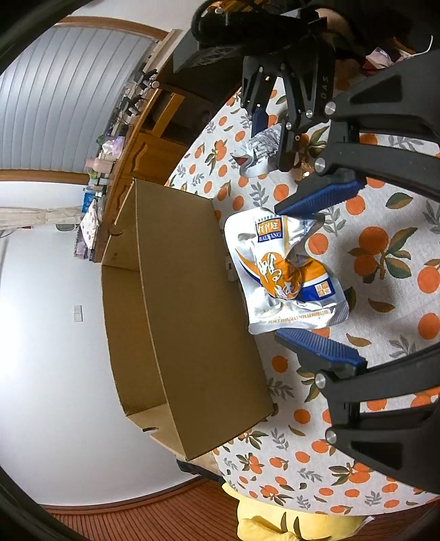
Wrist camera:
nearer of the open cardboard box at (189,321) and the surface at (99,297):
the open cardboard box at (189,321)
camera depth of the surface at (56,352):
1.31 m
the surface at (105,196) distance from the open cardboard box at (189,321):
1.75 m
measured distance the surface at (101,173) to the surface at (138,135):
0.68 m
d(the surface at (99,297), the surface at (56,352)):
0.74 m
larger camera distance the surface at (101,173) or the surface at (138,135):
the surface at (101,173)
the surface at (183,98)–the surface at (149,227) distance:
1.17 m
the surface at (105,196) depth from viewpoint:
1.46 m
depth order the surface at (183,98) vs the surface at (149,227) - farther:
the surface at (183,98)
